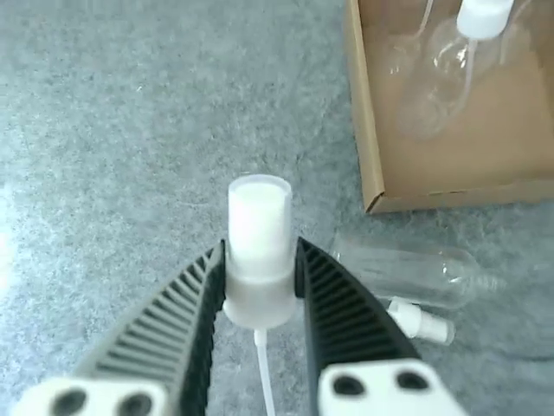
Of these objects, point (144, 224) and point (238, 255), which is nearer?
point (238, 255)

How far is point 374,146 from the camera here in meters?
0.231

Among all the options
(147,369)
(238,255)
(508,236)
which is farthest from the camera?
(508,236)

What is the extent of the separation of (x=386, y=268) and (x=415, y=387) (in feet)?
0.643

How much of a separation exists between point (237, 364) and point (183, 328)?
7.35 inches

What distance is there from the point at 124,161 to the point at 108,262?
72mm

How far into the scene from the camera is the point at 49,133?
284mm

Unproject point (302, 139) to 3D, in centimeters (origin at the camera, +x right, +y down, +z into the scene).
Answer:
(2.2, -4.8, 27.9)

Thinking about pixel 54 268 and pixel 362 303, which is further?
pixel 54 268

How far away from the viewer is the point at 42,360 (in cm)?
27.3

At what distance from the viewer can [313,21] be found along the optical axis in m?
0.285

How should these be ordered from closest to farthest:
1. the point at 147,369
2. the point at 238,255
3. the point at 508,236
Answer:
the point at 147,369 → the point at 238,255 → the point at 508,236

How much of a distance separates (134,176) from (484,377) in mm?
273

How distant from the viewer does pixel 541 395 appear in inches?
10.10

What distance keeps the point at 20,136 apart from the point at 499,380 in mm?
370

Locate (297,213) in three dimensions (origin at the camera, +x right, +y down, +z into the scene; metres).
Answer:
(0.019, 0.004, 0.277)

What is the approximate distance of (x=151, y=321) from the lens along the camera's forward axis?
0.315 feet

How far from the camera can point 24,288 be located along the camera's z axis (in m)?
0.275

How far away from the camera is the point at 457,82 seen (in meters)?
0.283

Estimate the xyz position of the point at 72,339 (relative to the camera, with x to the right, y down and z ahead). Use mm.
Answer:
(-137, 91, 273)

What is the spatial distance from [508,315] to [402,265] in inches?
2.96

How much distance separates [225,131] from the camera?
0.281m
